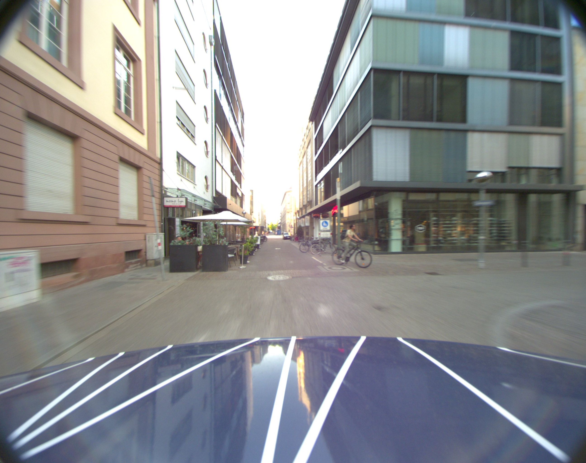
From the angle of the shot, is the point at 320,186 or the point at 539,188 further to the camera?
the point at 320,186

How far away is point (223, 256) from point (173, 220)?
5.70m

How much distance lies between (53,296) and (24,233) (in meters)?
1.60

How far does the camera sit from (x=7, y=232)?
417 cm

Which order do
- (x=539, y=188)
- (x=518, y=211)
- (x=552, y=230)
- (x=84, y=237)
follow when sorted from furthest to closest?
(x=552, y=230)
(x=518, y=211)
(x=539, y=188)
(x=84, y=237)

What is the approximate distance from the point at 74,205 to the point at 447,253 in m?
16.8

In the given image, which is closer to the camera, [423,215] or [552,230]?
[552,230]

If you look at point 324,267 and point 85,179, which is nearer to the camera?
point 85,179

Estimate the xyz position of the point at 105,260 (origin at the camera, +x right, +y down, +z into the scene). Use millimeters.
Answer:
(-5969, 829, 6511)

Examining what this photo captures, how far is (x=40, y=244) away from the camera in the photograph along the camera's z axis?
4.76 meters

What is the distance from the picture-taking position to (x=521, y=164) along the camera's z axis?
41.7 feet

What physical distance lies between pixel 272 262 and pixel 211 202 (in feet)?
33.5

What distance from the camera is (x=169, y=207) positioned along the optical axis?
9823 mm

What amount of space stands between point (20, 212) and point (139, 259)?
4.17 metres

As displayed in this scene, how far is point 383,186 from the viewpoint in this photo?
36.8 ft

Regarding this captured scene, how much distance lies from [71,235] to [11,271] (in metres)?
1.79

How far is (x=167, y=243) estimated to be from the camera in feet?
38.2

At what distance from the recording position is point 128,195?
26.2ft

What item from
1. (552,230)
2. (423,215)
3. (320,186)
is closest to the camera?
(552,230)

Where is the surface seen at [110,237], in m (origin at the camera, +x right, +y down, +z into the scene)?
(-6.09, 0.13, 6.82)

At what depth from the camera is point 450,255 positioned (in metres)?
12.5

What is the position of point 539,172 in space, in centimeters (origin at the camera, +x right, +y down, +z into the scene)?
(1748, -432, 1463)

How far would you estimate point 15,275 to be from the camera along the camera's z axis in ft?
13.1
